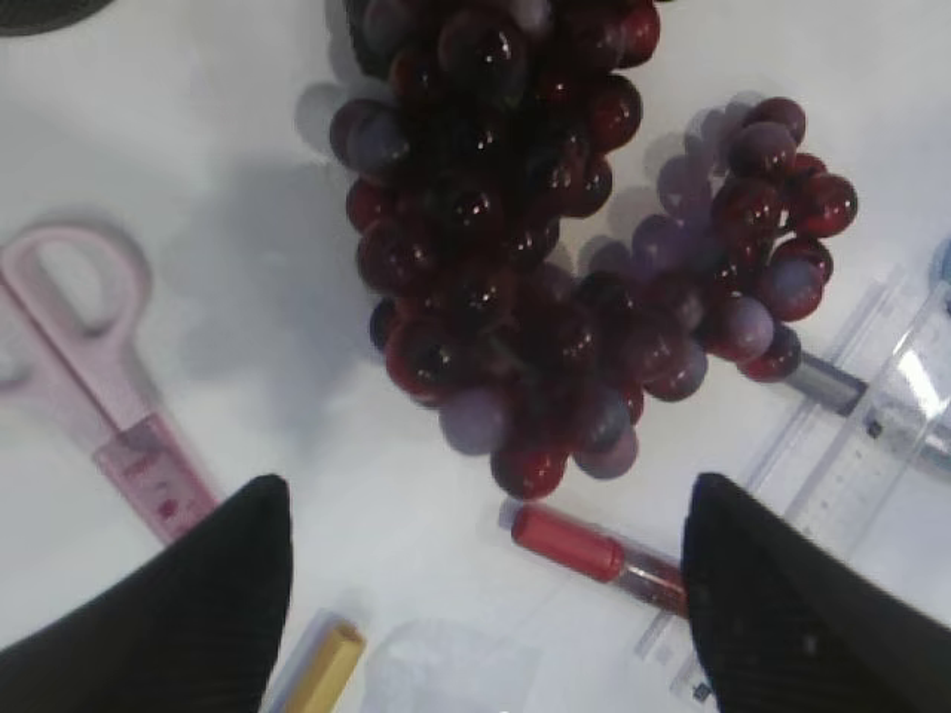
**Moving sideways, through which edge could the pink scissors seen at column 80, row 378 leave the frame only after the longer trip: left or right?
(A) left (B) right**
B

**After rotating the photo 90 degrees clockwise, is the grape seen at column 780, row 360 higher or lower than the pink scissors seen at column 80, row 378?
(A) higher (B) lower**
B

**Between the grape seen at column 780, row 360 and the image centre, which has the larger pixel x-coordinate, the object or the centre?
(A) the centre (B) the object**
B

